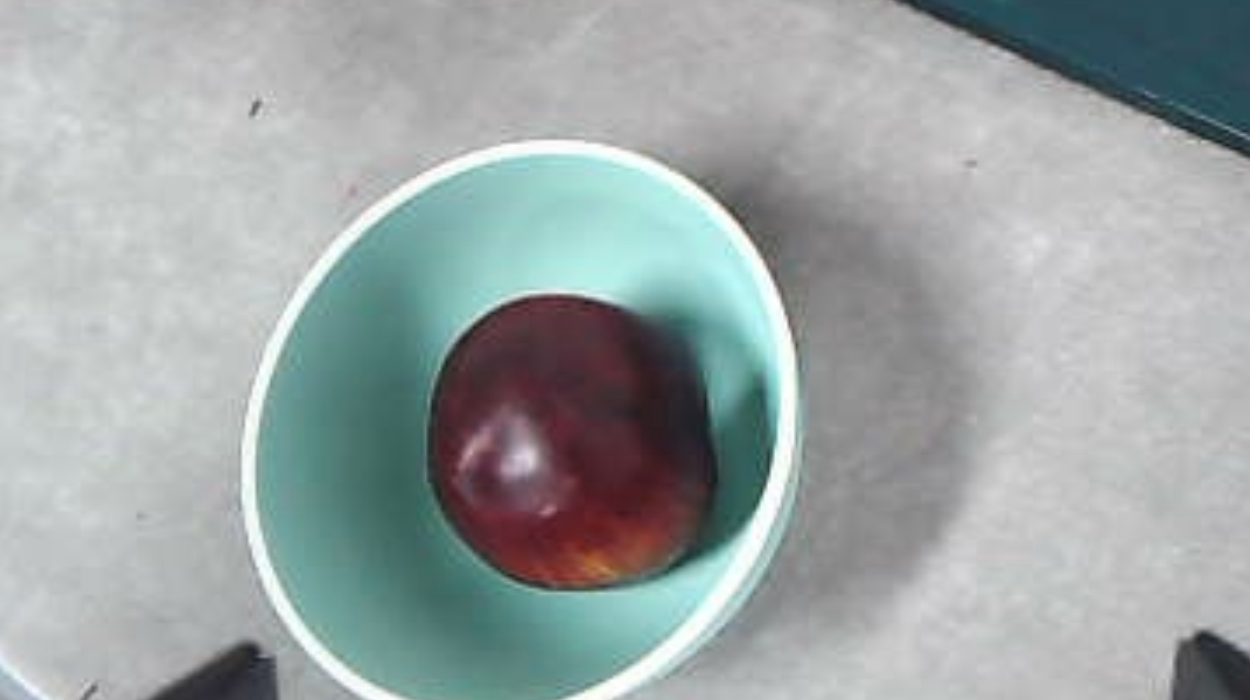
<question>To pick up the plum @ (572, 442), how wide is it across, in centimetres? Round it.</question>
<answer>6 centimetres</answer>
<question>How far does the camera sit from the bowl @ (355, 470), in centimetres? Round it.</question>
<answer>34 centimetres</answer>
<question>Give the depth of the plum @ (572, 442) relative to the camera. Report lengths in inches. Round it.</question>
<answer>12 inches</answer>
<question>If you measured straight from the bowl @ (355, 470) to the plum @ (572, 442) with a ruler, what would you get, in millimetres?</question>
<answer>64 millimetres</answer>
